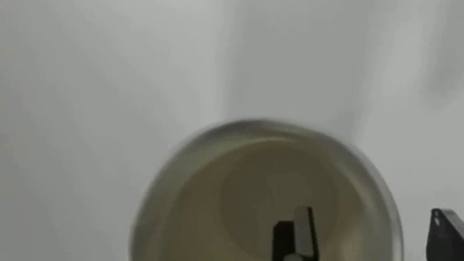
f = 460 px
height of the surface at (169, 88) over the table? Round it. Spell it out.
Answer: Zero inches
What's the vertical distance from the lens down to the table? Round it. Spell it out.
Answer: Eight inches
